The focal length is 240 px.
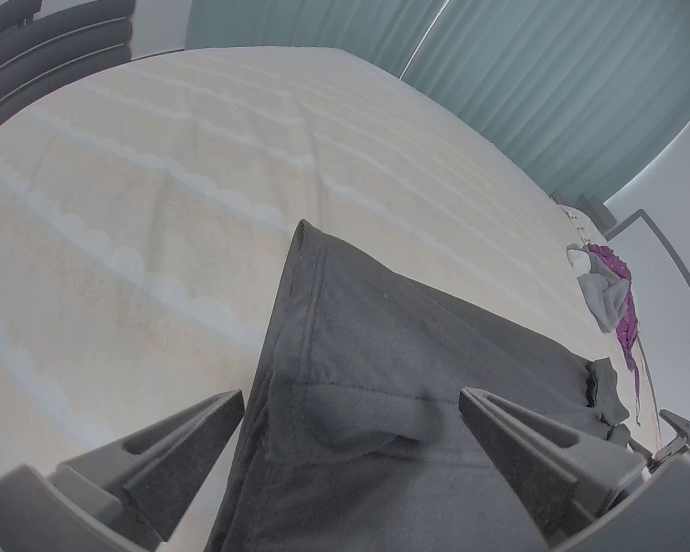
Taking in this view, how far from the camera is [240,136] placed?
0.634 ft

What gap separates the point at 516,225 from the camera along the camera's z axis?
1.262 ft

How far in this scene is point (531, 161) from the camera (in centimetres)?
122.1

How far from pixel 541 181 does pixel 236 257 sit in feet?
6.509

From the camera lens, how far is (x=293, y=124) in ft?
0.786

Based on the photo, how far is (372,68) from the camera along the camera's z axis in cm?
82.8

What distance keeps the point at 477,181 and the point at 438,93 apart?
3.859ft

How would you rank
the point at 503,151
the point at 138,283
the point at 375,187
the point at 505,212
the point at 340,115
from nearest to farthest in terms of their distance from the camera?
the point at 138,283 → the point at 375,187 → the point at 340,115 → the point at 505,212 → the point at 503,151

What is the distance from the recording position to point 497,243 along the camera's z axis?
0.294 meters

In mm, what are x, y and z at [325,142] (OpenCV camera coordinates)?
(-23, -148, 242)

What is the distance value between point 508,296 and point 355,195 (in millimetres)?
205

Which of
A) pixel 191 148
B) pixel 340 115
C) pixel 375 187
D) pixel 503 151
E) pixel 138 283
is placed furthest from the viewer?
pixel 503 151

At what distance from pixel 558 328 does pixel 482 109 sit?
1.466 meters

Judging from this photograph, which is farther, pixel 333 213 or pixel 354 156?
pixel 354 156

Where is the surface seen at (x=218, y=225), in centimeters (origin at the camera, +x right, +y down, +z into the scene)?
(-8.0, -3.2, 13.8)

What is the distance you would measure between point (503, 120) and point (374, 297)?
65.71 inches

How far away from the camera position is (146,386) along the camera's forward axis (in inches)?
3.13

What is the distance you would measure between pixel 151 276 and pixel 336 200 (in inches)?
5.81

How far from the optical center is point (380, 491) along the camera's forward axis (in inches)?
3.29

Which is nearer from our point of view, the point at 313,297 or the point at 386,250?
the point at 313,297

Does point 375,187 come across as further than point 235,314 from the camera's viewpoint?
Yes

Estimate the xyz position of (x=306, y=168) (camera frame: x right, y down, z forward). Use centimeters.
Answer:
(-3.5, -9.7, 20.2)

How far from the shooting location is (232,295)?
0.120 m
